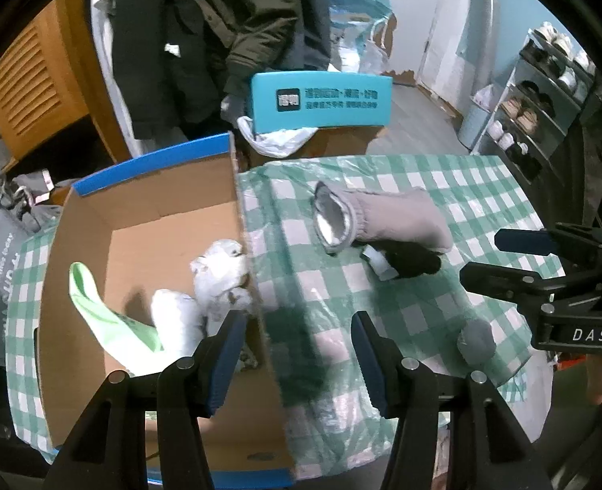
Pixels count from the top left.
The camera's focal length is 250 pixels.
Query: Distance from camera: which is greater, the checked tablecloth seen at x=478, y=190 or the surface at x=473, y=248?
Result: Probably the checked tablecloth seen at x=478, y=190.
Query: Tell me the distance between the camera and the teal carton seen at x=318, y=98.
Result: I'd say 466 mm.
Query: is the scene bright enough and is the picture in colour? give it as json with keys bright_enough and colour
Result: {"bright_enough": true, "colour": true}
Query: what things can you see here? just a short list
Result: open cardboard box, crumpled white bundles, grey rolled item, teal carton, shoe rack, hanging jackets, black gripper arms
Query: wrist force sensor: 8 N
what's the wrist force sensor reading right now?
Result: it reads 8 N
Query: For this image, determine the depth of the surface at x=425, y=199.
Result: Approximately 334 mm.
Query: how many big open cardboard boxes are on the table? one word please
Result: one
